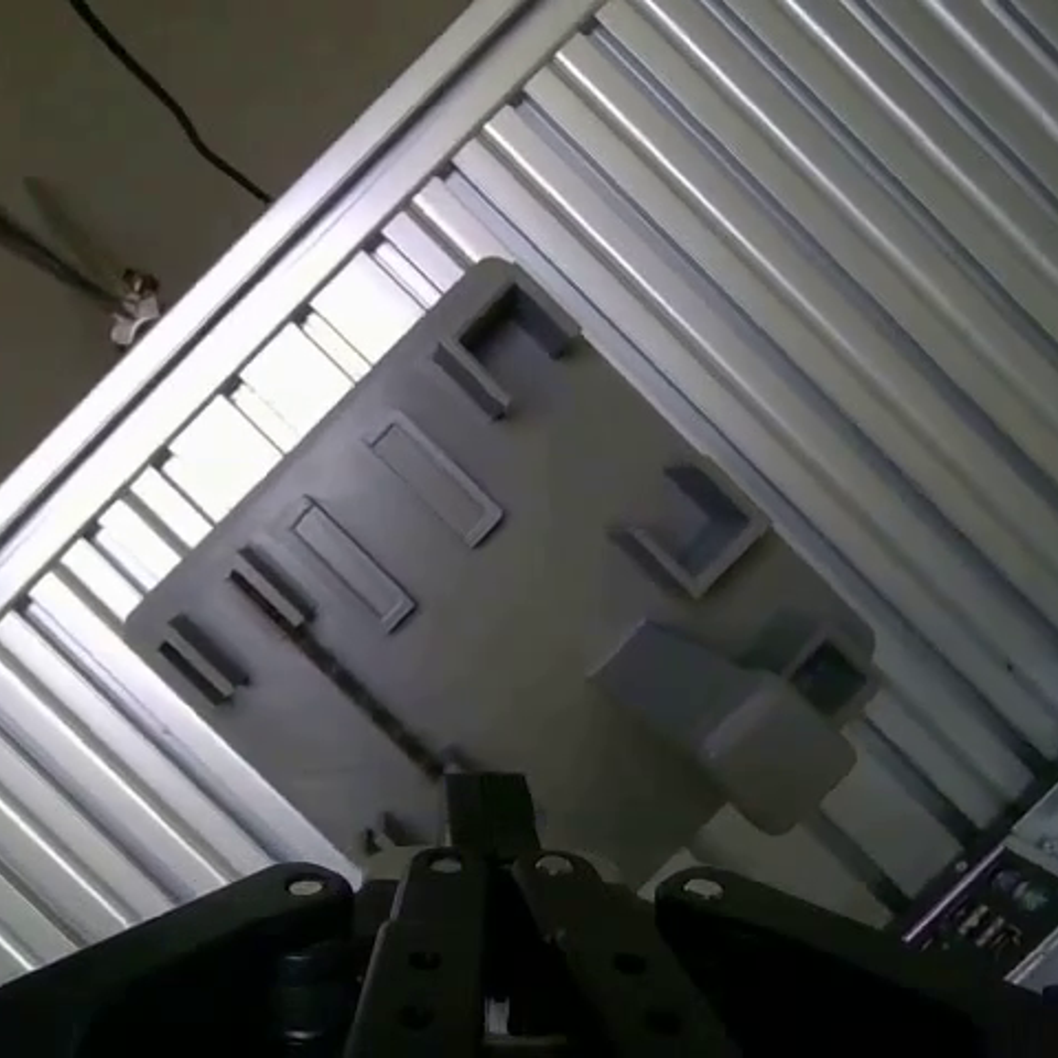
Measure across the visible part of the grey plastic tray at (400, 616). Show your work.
True size: about 21.4 cm
Opposite edges: (306, 439), (697, 824)
Size in the image = sqrt((697 - 306)^2 + (824 - 439)^2) = 549 px
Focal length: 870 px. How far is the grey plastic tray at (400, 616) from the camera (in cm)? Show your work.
Distance from the camera = focal length * true size / size in the image = 870 * 21.4 / 549 = 33.9 cm
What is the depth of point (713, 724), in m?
0.206
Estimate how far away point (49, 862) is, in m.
0.342
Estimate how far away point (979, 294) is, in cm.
34.0
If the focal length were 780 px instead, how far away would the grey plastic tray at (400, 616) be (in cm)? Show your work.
Distance from the camera = focal length * true size / size in the image = 780 * 21.4 / 549 = 30.4 cm
